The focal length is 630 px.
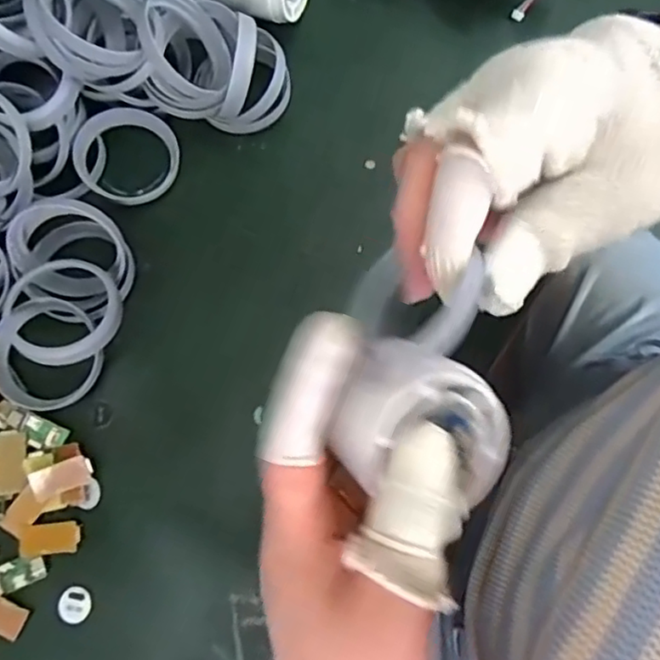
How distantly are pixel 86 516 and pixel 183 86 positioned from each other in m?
0.235

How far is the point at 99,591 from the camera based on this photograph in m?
0.332

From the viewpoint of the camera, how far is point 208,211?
379 mm

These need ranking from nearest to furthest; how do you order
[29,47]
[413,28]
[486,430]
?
[486,430]
[29,47]
[413,28]

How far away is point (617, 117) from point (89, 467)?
0.958ft

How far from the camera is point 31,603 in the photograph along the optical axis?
13.09 inches

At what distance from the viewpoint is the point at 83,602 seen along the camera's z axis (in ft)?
1.084

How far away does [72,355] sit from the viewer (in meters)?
0.331

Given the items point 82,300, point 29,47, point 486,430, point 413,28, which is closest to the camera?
point 486,430

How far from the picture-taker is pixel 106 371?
0.353 meters

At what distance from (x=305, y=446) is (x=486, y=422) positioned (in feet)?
0.219

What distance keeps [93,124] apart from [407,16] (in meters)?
0.211

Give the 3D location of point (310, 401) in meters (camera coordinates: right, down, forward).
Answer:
(-0.007, 0.025, 0.219)

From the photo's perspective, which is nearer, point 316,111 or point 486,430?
point 486,430

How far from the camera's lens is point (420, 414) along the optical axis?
0.713 feet

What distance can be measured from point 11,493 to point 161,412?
85 mm

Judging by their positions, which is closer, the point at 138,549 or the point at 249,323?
the point at 138,549

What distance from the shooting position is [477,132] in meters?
0.189

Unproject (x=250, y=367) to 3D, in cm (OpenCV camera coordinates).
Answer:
(-4.7, 2.2, 37.5)

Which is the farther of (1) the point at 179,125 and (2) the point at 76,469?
(1) the point at 179,125

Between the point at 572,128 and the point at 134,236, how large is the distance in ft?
0.856

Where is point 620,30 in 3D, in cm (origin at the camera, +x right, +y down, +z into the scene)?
(9.9, -10.2, 20.6)

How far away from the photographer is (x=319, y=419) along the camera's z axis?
22.0cm
